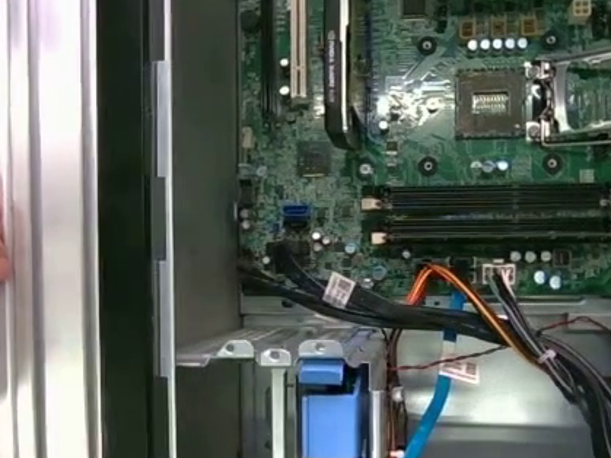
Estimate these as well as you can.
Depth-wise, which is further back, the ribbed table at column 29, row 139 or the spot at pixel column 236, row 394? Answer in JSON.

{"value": "ribbed table at column 29, row 139"}

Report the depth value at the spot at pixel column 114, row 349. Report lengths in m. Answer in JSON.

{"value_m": 0.222}

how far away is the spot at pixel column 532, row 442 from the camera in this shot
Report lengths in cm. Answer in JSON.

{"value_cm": 35.1}

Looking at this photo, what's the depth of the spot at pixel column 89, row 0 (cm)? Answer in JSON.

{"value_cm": 43.4}

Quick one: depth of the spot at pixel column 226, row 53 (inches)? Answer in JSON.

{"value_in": 14.3}

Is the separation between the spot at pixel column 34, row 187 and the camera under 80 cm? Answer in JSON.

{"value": true}

